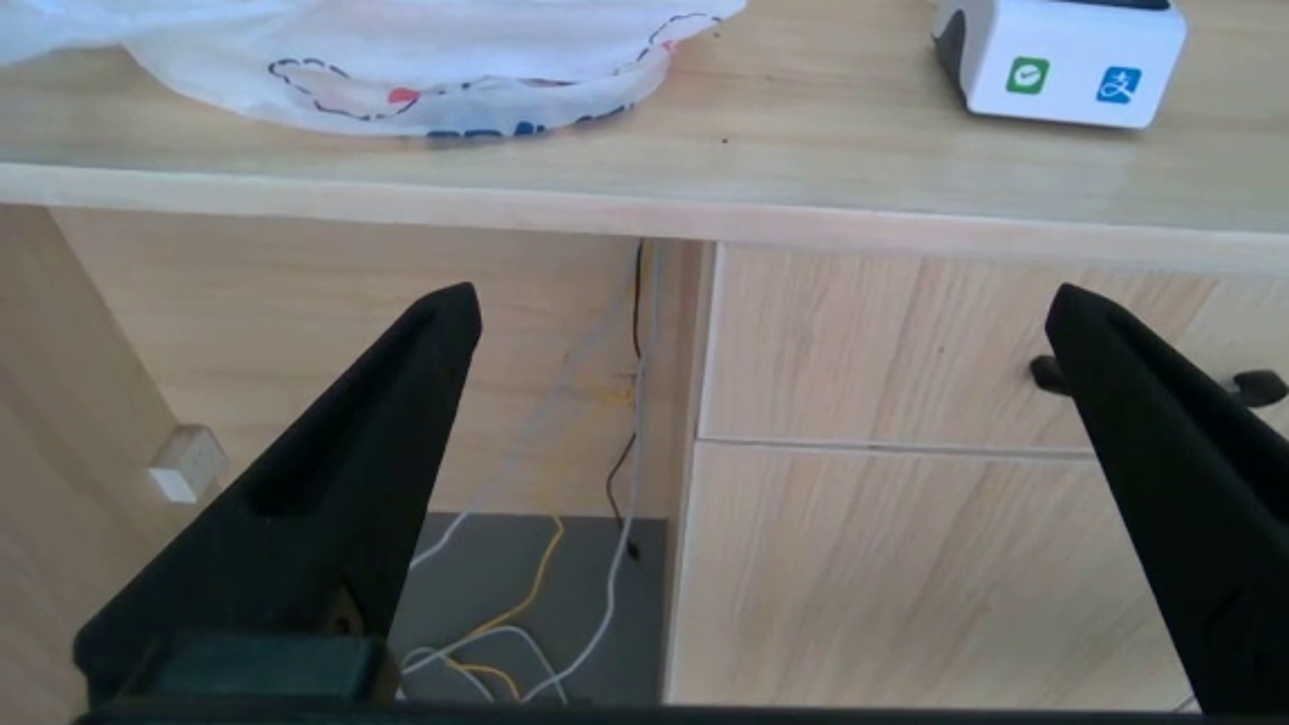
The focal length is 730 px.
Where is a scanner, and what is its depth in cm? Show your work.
Position in the image: (1057, 21)
Edge pixels: (937, 16), (1184, 41)
Size in pixels = sqrt((1184 - 937)^2 + (41 - 16)^2) = 248 px
Actual size ≈ 12.1 cm
Depth = focal length * actual size / size in pixels = 730 * 12.1 / 248 = 35.6 cm
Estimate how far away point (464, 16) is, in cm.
29.8
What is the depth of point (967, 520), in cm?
43.9
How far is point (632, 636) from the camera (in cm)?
108.4
